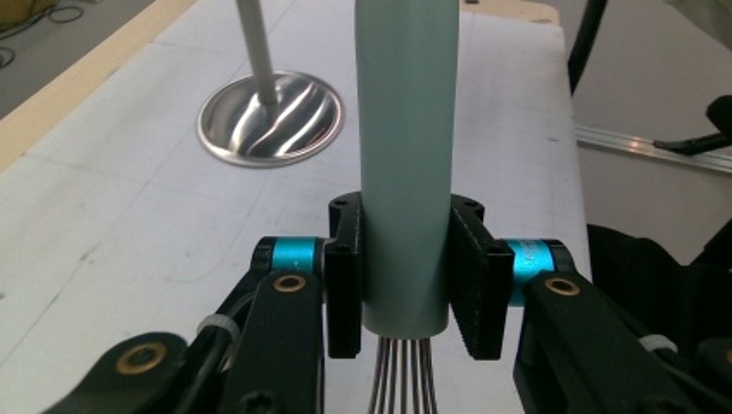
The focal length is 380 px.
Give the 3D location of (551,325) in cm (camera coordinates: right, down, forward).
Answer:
(3.1, 1.9, 6.1)

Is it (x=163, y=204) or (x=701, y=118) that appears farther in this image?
(x=701, y=118)

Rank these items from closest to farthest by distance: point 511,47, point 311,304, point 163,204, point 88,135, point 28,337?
point 311,304 → point 28,337 → point 163,204 → point 88,135 → point 511,47

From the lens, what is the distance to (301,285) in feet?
0.230

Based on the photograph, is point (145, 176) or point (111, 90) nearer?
point (145, 176)

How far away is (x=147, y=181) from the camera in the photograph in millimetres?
330

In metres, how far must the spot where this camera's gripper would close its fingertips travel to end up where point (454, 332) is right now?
0.172

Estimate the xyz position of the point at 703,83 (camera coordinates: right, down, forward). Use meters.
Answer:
(1.299, -0.477, 1.435)

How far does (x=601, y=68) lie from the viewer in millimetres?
1490

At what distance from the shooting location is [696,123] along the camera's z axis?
131.6 cm

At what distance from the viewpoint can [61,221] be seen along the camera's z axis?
0.303m

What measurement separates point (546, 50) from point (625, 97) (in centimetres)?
120.3

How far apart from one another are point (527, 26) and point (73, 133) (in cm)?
55.3

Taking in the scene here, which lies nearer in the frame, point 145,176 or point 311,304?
point 311,304

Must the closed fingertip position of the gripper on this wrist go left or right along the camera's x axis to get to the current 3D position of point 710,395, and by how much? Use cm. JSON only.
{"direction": "right", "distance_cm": 4.0}

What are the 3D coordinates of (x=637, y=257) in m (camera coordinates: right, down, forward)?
(0.306, 0.057, 0.419)

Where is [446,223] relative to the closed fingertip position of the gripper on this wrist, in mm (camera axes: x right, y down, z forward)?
(11, -3, -17)

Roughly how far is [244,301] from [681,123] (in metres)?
1.713

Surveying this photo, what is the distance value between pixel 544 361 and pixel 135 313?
0.276 m

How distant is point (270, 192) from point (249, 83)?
14.8 centimetres

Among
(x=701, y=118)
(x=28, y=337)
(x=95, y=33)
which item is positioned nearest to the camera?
(x=28, y=337)

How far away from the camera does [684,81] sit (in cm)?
145.4

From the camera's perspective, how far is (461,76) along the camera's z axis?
17.06 inches

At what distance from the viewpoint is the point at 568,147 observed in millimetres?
368

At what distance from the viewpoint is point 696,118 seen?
4.373ft

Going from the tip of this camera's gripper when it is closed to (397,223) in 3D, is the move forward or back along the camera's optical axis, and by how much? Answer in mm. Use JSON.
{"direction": "back", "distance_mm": 21}

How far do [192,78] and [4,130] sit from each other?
0.182 meters
